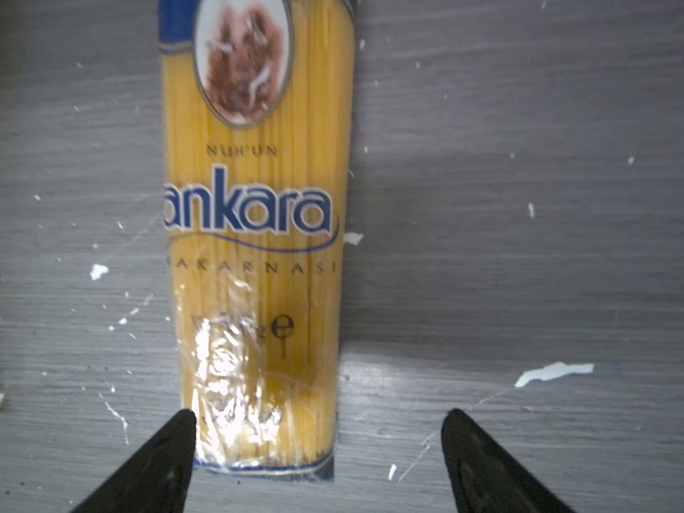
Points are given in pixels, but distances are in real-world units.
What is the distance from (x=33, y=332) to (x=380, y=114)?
219 mm

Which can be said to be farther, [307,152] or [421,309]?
[421,309]

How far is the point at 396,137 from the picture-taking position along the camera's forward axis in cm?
13.3

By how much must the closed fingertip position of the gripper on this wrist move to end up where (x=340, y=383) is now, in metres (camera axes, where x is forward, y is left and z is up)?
(0.052, -0.006, -0.010)

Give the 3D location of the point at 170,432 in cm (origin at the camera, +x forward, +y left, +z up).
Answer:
(7.8, 4.9, -4.7)

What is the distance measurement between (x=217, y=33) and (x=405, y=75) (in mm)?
79

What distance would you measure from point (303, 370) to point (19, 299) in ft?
0.560

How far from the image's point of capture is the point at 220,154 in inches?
4.38

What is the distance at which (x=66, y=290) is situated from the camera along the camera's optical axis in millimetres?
148

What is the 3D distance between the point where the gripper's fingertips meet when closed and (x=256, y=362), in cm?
3.8

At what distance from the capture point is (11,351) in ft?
0.505

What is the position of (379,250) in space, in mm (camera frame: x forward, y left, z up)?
(139, -17, 3)

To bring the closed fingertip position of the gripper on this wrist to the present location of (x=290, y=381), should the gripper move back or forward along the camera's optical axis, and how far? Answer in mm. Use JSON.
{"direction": "forward", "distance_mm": 26}

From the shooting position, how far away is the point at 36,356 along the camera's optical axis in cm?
15.3

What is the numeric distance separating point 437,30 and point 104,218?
7.17 inches

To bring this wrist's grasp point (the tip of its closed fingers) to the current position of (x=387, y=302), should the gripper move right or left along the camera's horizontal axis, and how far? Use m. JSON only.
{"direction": "right", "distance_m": 0.029}

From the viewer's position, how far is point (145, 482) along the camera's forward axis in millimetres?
66

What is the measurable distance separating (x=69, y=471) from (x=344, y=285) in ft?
0.645

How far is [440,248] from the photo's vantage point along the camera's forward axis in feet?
0.450

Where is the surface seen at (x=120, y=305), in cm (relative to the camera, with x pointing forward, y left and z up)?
(14.8, 12.0, -2.5)

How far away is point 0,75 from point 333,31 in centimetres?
17.6

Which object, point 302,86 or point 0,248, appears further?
point 0,248

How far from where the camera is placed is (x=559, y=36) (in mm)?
126

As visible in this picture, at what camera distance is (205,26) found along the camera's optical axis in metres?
0.106

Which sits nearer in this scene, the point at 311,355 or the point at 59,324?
the point at 311,355
